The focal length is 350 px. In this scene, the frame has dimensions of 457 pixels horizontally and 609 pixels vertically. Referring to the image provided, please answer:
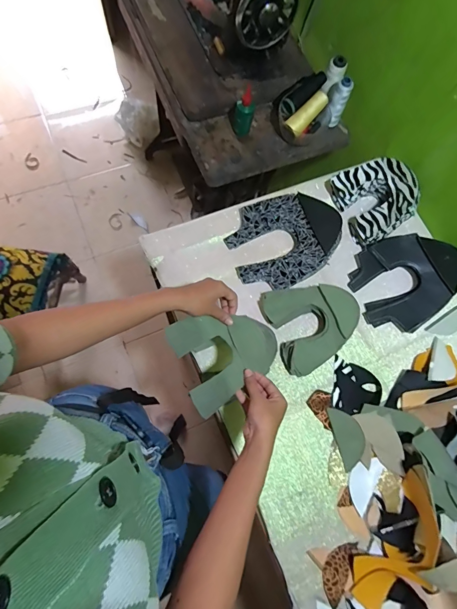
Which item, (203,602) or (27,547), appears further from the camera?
(203,602)

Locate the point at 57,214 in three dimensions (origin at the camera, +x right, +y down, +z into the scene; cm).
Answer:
(-73.9, -39.2, 150.0)

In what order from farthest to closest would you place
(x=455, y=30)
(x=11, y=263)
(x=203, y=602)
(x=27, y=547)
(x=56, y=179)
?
(x=56, y=179), (x=11, y=263), (x=455, y=30), (x=203, y=602), (x=27, y=547)

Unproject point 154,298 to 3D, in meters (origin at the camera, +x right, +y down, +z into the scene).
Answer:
(-0.104, -0.009, 0.489)

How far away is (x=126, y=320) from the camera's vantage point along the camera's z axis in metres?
0.473

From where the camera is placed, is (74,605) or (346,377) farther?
(346,377)

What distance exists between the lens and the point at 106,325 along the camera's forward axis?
0.456 m

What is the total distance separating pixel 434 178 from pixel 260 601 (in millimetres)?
1373

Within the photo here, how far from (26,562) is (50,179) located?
5.467 feet

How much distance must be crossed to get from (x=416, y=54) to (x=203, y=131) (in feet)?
1.503

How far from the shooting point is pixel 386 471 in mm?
615

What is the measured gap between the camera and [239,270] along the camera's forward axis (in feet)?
2.335

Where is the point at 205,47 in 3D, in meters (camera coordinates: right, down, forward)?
(-0.058, -0.641, 0.863)

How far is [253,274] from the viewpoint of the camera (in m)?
0.716

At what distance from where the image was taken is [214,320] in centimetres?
57.3

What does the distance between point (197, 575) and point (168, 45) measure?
1086mm

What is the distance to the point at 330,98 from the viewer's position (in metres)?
0.804

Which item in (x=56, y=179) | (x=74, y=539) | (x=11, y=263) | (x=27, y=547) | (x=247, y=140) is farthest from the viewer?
(x=56, y=179)

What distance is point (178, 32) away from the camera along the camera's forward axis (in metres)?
0.881

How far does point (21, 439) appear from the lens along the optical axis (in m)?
0.244

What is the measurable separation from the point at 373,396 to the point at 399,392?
51 mm

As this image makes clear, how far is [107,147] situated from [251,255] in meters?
1.270

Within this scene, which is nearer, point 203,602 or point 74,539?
point 74,539
